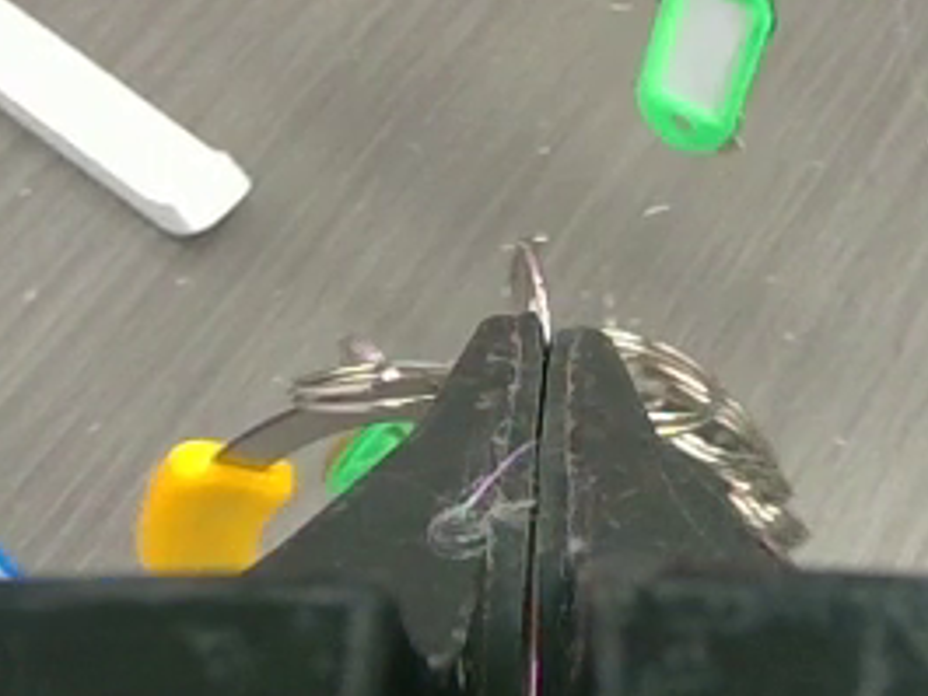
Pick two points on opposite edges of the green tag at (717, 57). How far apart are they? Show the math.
Actual size ≈ 2.1 cm
Opposite edges: (648, 39), (756, 68)
Size in the image = √((756 - 648)² + (68 - 39)²) = 112 px
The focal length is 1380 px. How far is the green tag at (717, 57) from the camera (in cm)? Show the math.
Depth = focal length × actual size / size in the image = 1380 × 2.1 / 112 = 25.9 cm
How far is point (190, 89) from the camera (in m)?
0.54
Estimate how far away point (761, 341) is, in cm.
52.0
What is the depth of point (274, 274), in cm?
51.2
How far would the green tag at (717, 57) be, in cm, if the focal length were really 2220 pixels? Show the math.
Depth = focal length × actual size / size in the image = 2220 × 2.1 / 112 = 41.6 cm
